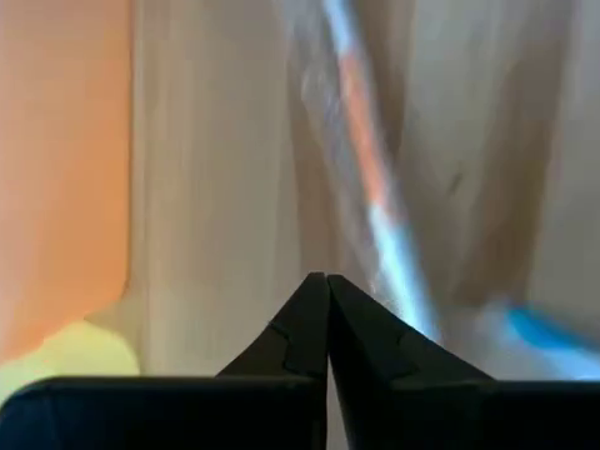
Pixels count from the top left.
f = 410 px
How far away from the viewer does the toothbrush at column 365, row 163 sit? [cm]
Around 15.1 cm.
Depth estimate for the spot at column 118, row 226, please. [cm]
Around 19.7 cm.
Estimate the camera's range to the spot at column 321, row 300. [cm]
Around 8.7 cm.
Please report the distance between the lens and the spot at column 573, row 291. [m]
Around 0.129 m.
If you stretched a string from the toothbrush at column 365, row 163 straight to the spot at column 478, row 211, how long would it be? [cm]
Around 4.2 cm.
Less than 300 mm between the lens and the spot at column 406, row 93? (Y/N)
Y.
